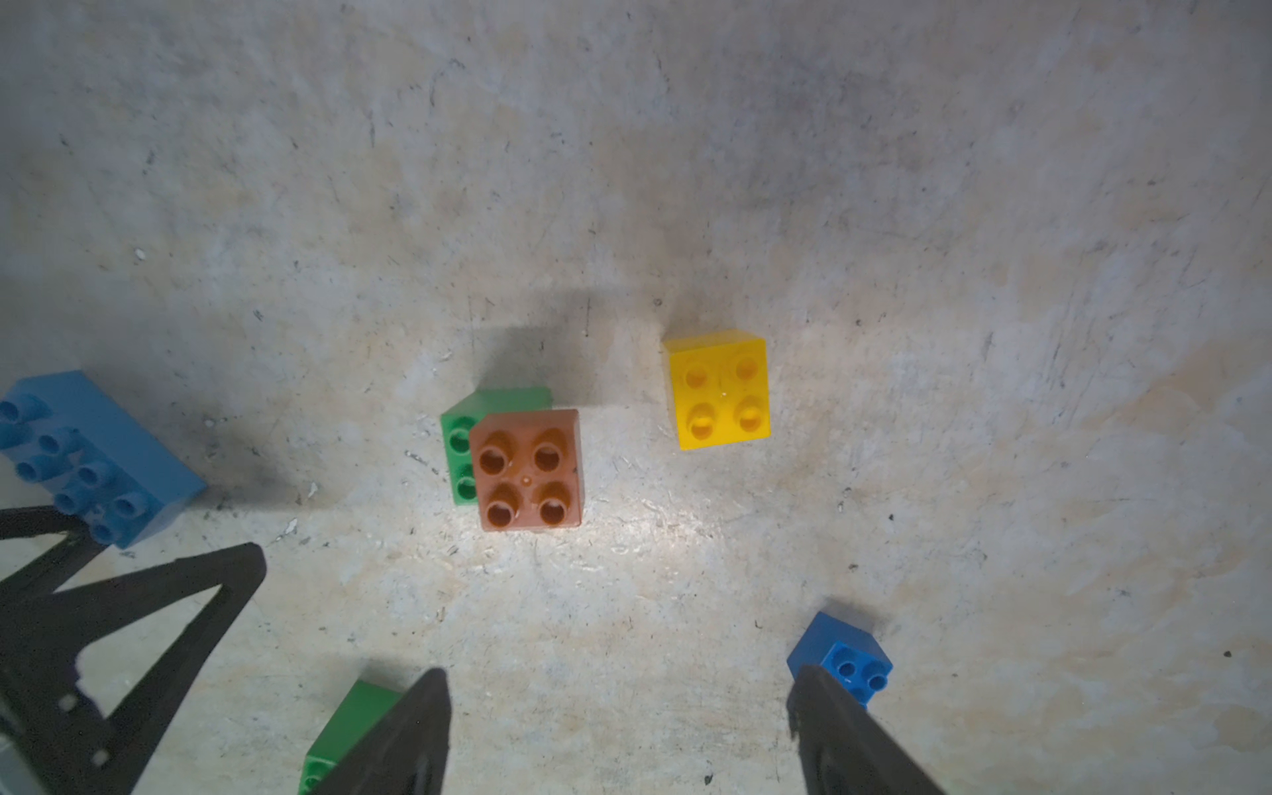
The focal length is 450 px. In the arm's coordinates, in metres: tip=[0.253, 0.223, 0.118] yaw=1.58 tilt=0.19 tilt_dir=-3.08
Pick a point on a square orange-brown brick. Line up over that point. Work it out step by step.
Square orange-brown brick: pixel (529, 469)
Going straight down, the gripper lands at: (634, 475)
Gap right in the picture ≈ -0.032 m
Gap up in the picture ≈ 0.024 m
Picture right, in the arm's axes = (cos(yaw), sin(yaw)) = (cos(1.58), sin(1.58)) = (-0.009, 1.000)
Picture up, in the arm's axes = (-sin(yaw), cos(yaw)) = (-1.000, -0.009)
Move = gap right · picture right + gap up · picture up = -0.032 · (-0.009, 1.000) + 0.024 · (-1.000, -0.009) = (-0.024, -0.032) m
Goal = tip + move = (0.253, 0.223) + (-0.024, -0.032) = (0.229, 0.191) m
Distance to move = √((-0.024)² + (-0.032)²) = 0.040 m
Lined up to begin with (within 0.02 m)? 0.040 ≥ 0.02, so no
